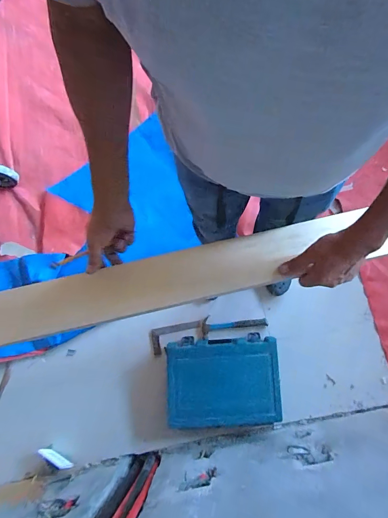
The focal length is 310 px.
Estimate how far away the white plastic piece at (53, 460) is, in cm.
115.2
